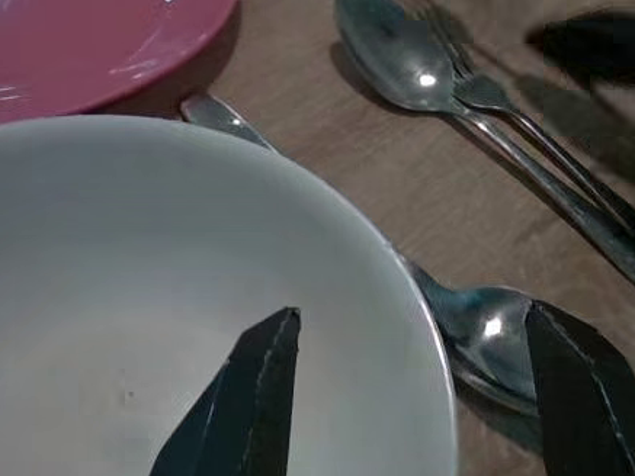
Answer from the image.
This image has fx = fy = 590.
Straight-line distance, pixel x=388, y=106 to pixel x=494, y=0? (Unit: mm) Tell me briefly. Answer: Looks like 112 mm.
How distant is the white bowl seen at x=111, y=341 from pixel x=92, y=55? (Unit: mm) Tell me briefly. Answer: Straight line: 121 mm.
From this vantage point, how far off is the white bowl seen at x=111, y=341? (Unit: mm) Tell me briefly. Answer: About 171 mm from the camera.
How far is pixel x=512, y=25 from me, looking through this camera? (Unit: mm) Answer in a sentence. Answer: I'd estimate 303 mm.
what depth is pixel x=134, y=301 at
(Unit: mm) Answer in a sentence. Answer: It's about 174 mm away.
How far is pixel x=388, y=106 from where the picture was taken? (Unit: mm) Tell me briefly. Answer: Estimated at 255 mm.
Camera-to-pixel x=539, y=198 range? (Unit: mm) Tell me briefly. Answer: Close to 238 mm.
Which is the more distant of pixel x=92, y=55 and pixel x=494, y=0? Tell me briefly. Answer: Pixel x=494, y=0.
